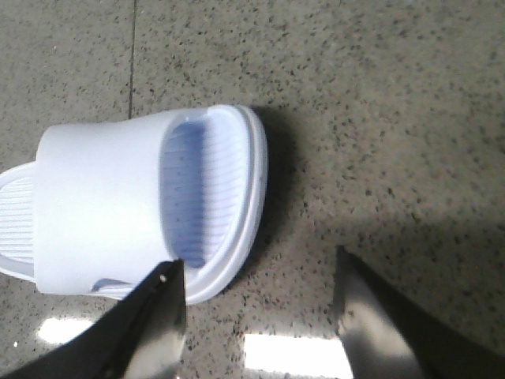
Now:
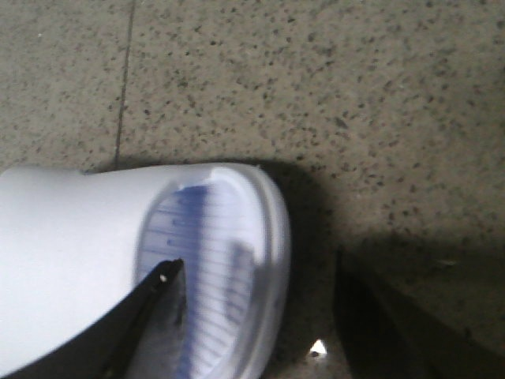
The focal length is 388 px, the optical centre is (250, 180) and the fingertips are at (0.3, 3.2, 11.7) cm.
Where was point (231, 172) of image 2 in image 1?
[222, 106]
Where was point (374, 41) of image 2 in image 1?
[313, 16]
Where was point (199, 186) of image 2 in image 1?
[199, 121]
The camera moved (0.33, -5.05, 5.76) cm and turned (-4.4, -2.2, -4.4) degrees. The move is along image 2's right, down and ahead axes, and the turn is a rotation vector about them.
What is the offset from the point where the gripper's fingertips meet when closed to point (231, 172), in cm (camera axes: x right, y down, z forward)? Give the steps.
Same point in image 1: (222, 106)
Lens distortion: small
Without the rotation = (222, 106) rotated by (4.4, 2.2, 4.4) degrees = (244, 73)
Parallax in y = 73 − 172 = -99 px
Pixels from centre = 73 − 180 = -107 px
Depth = (focal length × move down − pixels from centre × move ahead) / parallax = (388 × (-5.05) − (-107) × 5.76) / (-99) = (-1959.4 − (-616.32)) / (-99) = -1343.08 / (-99) = 13.6 cm
Right of the camera = (x − centre x) × depth / focal length = (231 − 250) × 13.6 / 388 = -0.7 cm
Down from the camera = (y − centre y) × depth / focal length = (172 − 180) × 13.6 / 388 = -0.3 cm
From the fingertips = (right, down, depth) − fingertips = (-0.7, -0.3, 13.6) − (0.3, 3.2, 11.7) = (-1.0, -3.5, 1.9) cm
Would closing now pinch that exact spot? no
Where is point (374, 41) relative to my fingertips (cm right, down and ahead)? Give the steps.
Same point in image 1: (313, 16)
Lens distortion: small
Without the rotation = (313, 16) rotated by (4.4, 2.2, 4.4) degrees = (345, -16)
Parallax in y = -16 − 41 = -57 px
Pixels from centre = -16 − 180 = -196 px
Depth = (focal length × move down − pixels from centre × move ahead) / parallax = (388 × (-5.05) − (-196) × 5.76) / (-57) = (-1959.4 − (-1128.96)) / (-57) = -830.44 / (-57) = 14.6 cm
Right of the camera = (x − centre x) × depth / focal length = (374 − 250) × 14.6 / 388 = 4.7 cm
Down from the camera = (y − centre y) × depth / focal length = (41 − 180) × 14.6 / 388 = -5.2 cm
From the fingertips = (right, down, depth) − fingertips = (4.7, -5.2, 14.6) − (0.3, 3.2, 11.7) = (4.4, -8.4, 2.9) cm
Would closing now pinch that exact spot? no
